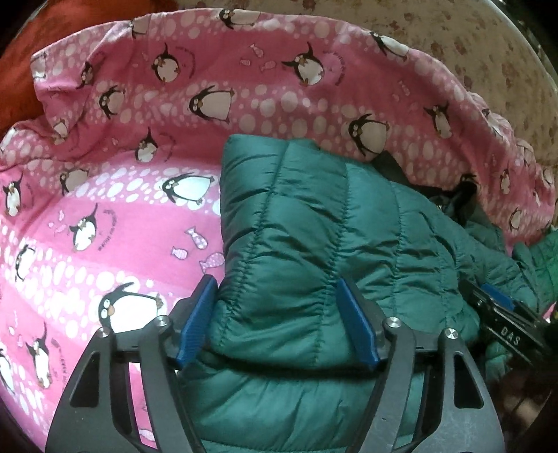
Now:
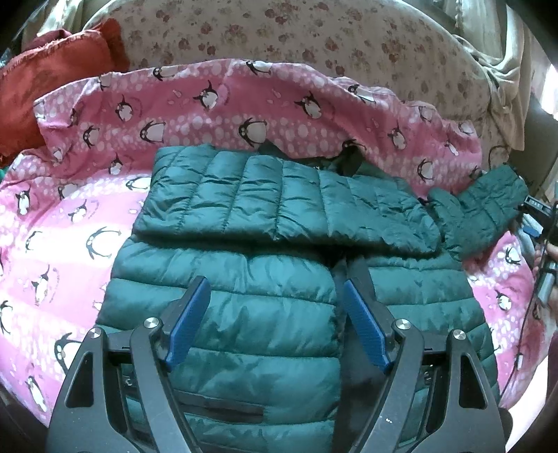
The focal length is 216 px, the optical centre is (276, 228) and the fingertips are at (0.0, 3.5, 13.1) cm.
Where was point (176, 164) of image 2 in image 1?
[288, 175]
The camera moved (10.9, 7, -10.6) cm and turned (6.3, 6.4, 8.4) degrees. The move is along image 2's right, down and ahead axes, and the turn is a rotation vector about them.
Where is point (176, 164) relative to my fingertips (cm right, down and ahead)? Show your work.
Same point in image 1: (288, 175)
Lens distortion: too large to triangulate
Depth by eye ≈ 24.0 cm
Right of the camera ≈ -12.4 cm
Down from the camera ≈ -8.0 cm
From the fingertips = (right, down, depth) − fingertips = (-12.4, -8.0, 24.0) − (0.0, 3.5, 13.1) = (-12.4, -11.5, 10.9) cm
Between the fingers? no
